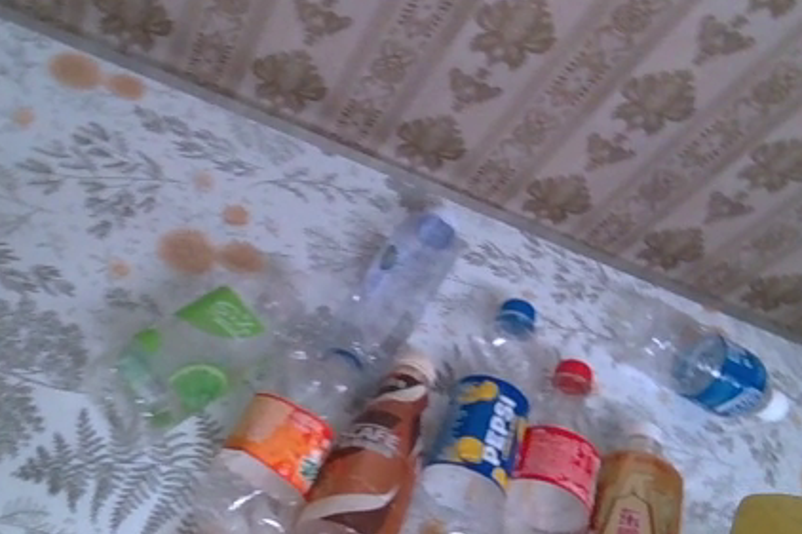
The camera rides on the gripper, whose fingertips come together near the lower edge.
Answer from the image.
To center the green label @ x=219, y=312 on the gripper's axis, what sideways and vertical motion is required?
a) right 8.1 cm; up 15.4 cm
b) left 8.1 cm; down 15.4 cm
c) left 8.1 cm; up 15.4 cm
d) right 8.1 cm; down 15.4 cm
b
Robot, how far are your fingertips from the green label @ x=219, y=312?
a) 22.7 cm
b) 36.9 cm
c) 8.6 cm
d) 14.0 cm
b
